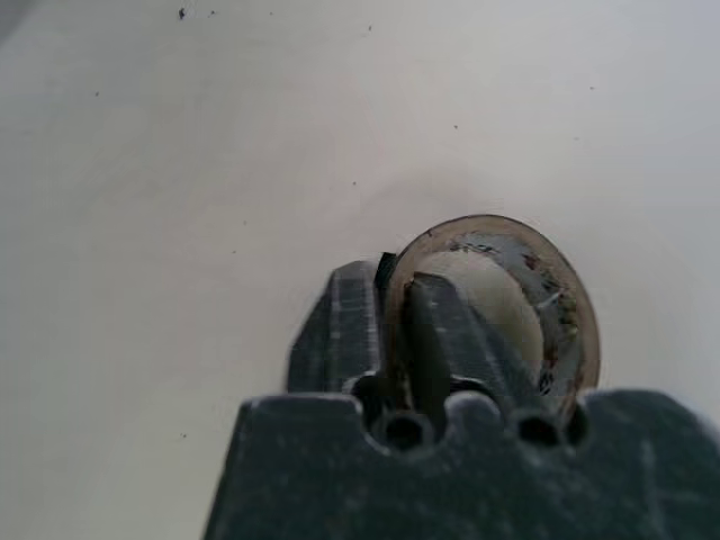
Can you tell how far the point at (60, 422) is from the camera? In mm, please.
97 mm
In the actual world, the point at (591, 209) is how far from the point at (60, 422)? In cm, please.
13.8 cm
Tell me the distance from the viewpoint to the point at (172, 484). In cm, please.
9.6 cm
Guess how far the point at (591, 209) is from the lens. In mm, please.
121 mm
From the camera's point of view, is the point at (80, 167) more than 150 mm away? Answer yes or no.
no
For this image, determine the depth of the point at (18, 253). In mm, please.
104 mm
